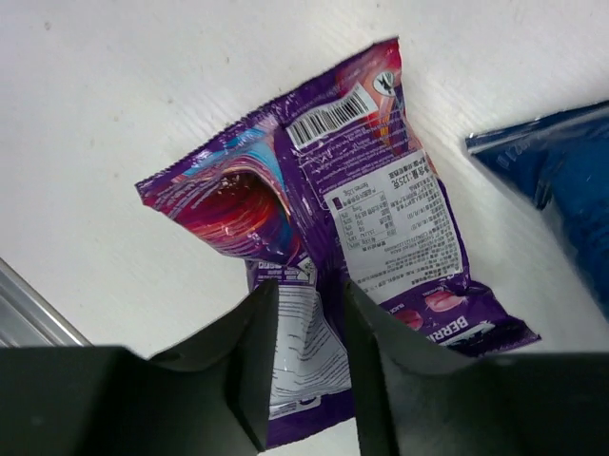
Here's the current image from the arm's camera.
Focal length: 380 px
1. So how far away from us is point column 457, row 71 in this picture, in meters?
~0.170 meters
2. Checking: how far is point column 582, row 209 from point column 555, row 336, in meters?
~0.090 meters
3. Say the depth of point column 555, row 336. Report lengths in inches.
~7.2 inches
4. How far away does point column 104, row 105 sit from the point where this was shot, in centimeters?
~21.2 centimeters
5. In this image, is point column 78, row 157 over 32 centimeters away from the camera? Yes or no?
No
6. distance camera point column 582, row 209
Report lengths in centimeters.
~12.3 centimeters
